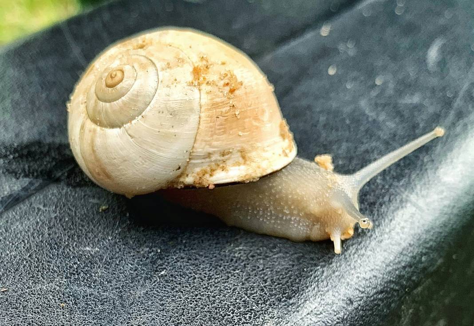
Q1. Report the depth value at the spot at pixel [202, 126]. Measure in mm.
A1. 47 mm

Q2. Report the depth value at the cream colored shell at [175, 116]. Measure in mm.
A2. 46 mm

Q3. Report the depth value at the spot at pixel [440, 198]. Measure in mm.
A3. 53 mm

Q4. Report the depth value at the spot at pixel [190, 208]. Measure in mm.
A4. 54 mm

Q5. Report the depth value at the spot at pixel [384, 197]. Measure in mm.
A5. 54 mm

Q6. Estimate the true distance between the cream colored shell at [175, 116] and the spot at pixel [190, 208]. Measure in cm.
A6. 1.1 cm

